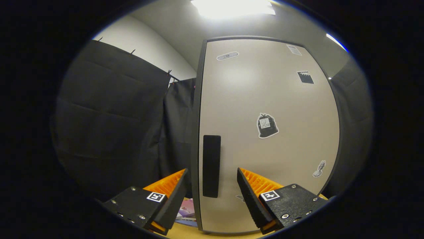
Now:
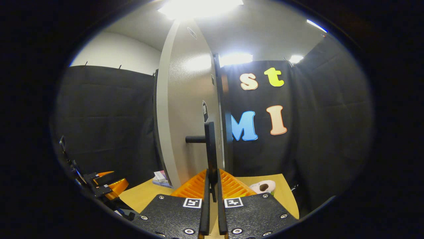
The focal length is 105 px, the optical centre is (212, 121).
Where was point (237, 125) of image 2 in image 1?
hidden
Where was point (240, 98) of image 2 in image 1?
hidden
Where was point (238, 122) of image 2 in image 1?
hidden
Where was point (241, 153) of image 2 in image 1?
hidden
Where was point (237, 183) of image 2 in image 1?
on the gripper
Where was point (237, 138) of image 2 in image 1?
hidden
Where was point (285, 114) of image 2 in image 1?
hidden
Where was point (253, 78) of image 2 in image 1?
hidden
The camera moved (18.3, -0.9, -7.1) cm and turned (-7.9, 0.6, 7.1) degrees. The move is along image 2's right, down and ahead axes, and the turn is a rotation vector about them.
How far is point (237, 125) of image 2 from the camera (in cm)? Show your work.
Match in image 1: hidden, so can't triangulate
Depth: about 97.5 cm
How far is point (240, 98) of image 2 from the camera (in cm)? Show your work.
Match in image 1: hidden, so can't triangulate
Depth: about 100.1 cm
